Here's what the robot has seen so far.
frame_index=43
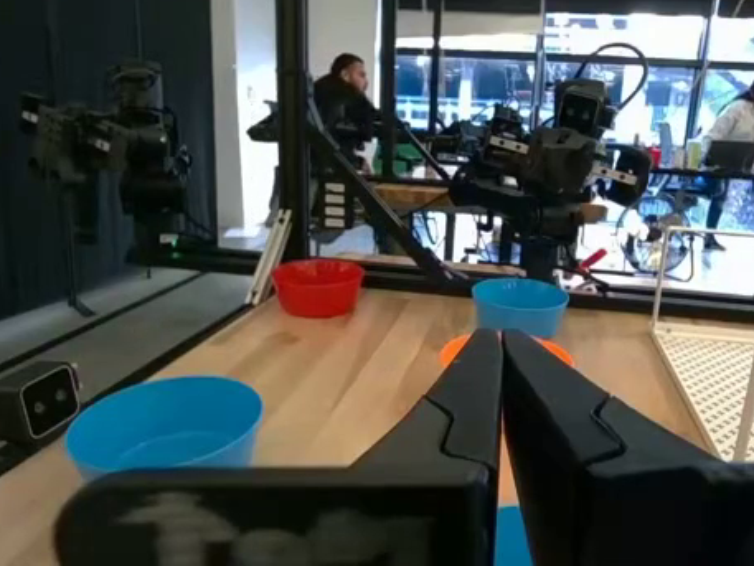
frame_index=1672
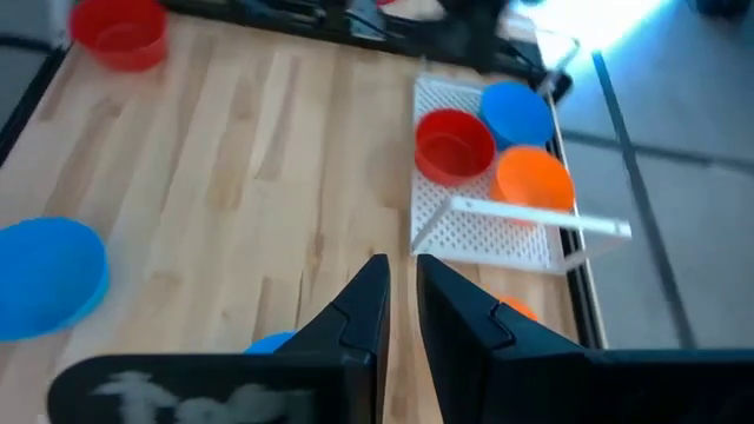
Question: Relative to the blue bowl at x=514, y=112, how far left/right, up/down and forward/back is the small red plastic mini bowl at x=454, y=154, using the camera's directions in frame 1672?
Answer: left: 3.9 inches, down: 2.7 inches, back: 0.7 inches

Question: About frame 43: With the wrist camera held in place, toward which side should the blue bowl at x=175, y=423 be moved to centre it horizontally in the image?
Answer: right

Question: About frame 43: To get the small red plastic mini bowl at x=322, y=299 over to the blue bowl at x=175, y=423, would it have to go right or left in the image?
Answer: left

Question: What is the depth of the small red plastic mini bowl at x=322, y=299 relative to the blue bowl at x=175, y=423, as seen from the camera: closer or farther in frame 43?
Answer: farther

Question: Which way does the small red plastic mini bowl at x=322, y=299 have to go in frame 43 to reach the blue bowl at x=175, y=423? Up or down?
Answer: down

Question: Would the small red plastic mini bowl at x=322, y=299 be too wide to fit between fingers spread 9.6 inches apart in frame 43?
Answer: no

